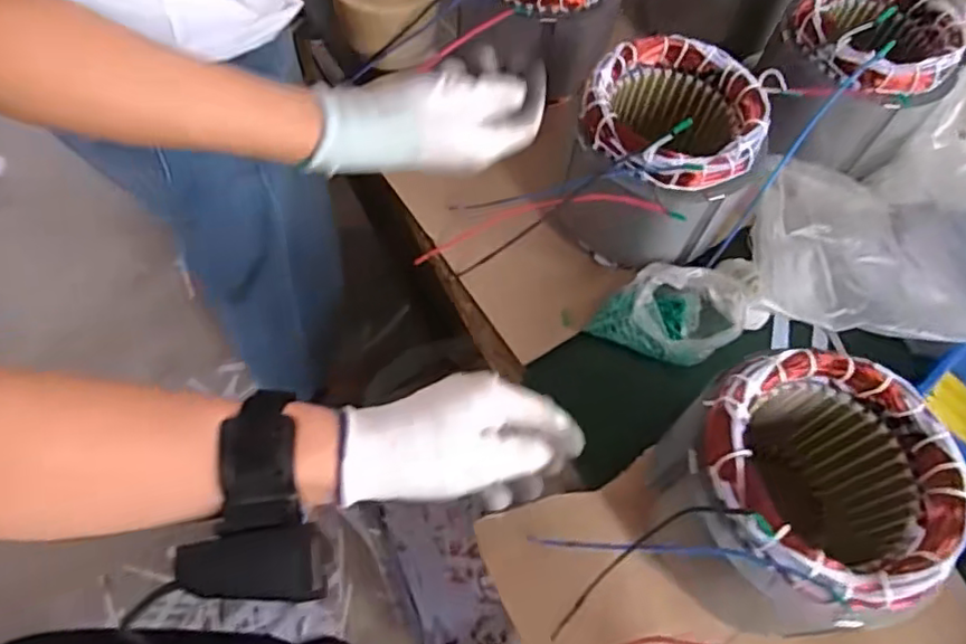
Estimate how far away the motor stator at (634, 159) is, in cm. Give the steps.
Endpoints: (666, 35), (666, 263)
Physical size ~ 19.2 cm
Apparent size = 263 - 35 = 228 px
Focal length ~ 700 px
Depth = focal length * physical size / apparent size = 700 * 19.2 / 228 = 58.9 cm
